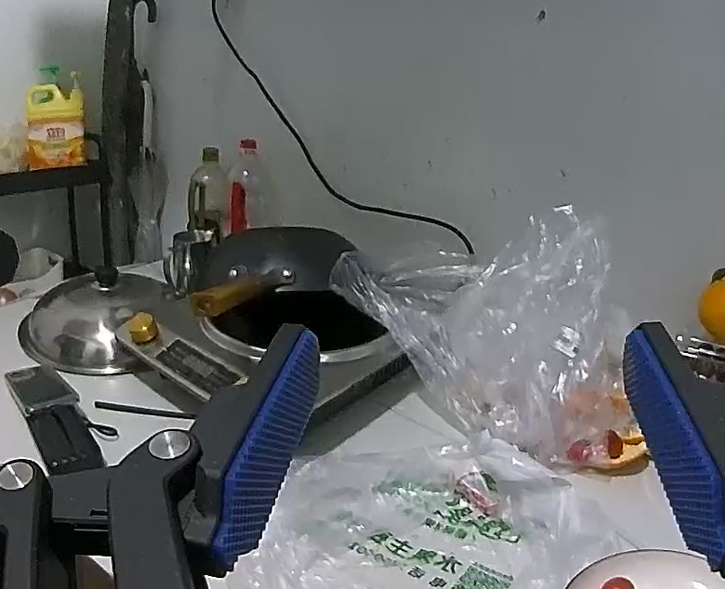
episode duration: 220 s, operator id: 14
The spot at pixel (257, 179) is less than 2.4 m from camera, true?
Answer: Yes
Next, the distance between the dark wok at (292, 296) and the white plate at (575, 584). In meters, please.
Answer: 0.525 m
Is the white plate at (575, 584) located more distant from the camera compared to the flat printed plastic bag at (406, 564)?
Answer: No
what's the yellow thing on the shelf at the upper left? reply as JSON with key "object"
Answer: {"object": "yellow pump bottle"}
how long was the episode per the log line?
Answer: 220 s
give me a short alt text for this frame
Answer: Gripper over a cluttered kitchen counter
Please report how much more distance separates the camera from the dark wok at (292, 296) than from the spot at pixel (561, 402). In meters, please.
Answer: 0.192 m
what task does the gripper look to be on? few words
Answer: Possibly clearing plastic bags off the counter
